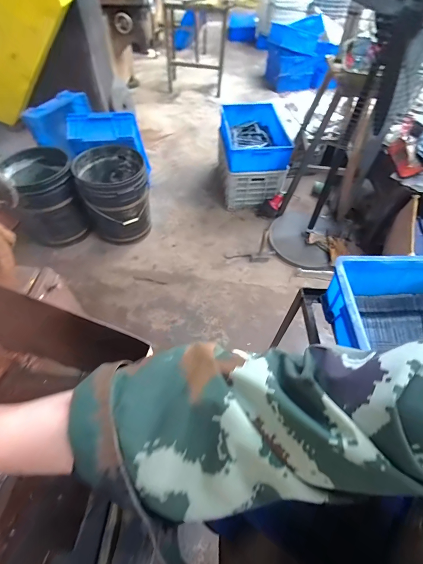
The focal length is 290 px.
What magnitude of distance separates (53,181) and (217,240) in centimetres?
89.8

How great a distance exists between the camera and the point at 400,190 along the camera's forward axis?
150.4 cm

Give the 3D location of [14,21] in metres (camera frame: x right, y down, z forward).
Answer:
(-1.169, -1.545, 1.735)

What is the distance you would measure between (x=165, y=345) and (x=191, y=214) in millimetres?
984

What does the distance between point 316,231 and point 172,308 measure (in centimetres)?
96.3

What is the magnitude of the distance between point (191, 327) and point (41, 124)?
4.799 feet

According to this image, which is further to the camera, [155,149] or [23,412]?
[155,149]

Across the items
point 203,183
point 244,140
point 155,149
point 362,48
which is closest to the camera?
point 362,48

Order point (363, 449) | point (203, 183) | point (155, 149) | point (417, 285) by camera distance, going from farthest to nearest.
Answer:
point (155, 149) > point (203, 183) > point (417, 285) > point (363, 449)

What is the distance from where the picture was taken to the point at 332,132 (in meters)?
1.965

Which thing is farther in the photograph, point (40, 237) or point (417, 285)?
point (40, 237)

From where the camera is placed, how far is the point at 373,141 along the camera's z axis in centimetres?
160.6

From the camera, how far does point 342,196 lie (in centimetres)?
182.7

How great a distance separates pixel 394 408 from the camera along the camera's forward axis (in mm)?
151

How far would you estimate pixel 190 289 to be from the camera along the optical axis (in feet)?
5.132

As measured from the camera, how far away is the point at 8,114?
206.7 cm

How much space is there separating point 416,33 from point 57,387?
1290mm

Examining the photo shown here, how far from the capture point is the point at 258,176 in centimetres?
178.5

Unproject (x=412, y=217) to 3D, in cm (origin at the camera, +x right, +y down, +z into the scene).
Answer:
(96.8, -30.9, 140.7)

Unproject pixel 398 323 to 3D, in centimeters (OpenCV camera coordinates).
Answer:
(43.8, 9.8, 68.6)

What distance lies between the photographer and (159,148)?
246.6cm

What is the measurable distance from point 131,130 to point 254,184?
2.526ft

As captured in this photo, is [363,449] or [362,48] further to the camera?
[362,48]
